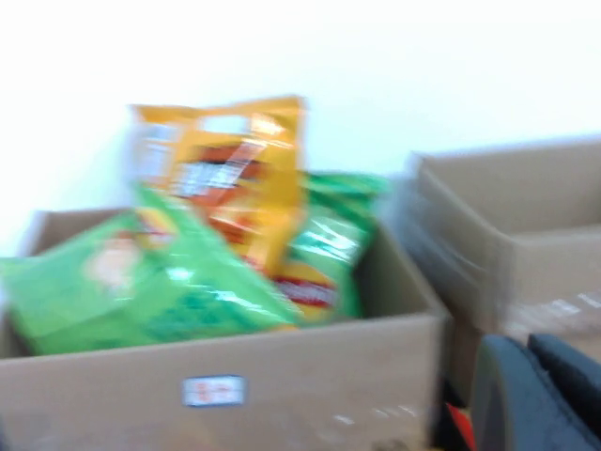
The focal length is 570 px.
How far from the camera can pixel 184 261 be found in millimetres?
360

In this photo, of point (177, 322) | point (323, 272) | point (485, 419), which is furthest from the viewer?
point (323, 272)

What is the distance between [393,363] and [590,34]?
0.417 meters

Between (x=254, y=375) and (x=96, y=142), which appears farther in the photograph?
(x=96, y=142)

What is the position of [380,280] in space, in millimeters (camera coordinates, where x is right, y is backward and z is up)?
(77, -522, -44)

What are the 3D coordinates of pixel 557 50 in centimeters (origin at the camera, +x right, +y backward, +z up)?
(26.2, -57.5, 18.4)

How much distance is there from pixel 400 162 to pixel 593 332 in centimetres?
24.5

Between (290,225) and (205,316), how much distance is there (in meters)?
0.140

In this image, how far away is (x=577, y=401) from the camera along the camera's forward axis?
0.090 metres

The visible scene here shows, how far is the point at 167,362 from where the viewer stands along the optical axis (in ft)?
1.135

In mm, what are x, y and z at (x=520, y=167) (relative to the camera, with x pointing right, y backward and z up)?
(224, -572, 66)

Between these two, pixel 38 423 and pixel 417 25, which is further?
pixel 417 25

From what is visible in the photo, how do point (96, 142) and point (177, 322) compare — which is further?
point (96, 142)

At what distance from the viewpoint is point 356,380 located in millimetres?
375

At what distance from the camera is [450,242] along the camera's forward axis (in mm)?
499

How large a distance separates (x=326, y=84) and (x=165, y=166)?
0.187 meters

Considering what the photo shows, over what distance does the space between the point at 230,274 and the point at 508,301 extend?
213 millimetres

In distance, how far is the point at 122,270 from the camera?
0.364 metres

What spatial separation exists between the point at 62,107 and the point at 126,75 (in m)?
0.066

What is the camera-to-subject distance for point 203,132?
0.459 metres

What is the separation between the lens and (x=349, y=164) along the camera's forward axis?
1.926 feet

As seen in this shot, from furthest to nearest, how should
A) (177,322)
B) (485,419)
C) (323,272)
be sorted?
1. (323,272)
2. (177,322)
3. (485,419)

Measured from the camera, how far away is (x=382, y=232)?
20.34 inches
